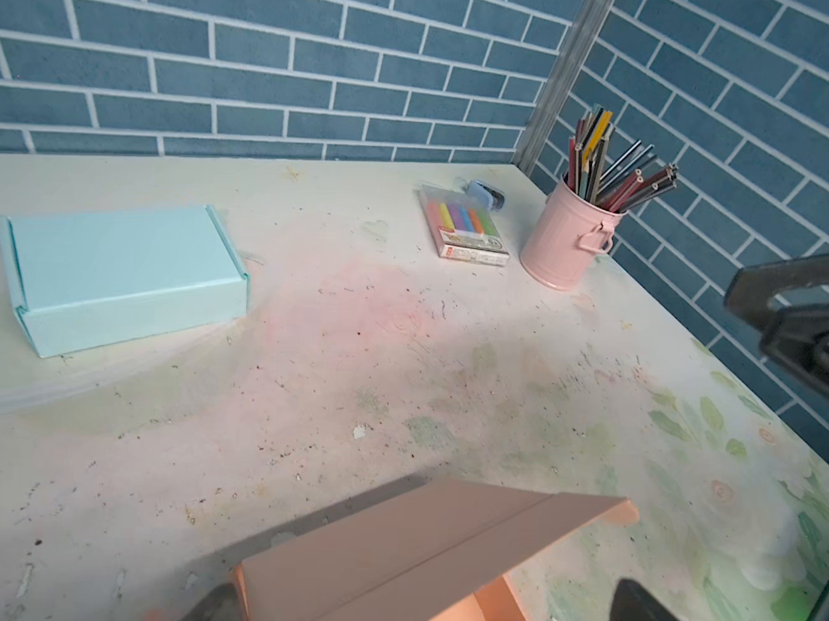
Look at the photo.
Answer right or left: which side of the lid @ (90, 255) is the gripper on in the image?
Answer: Right
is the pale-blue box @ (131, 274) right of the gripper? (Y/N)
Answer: N
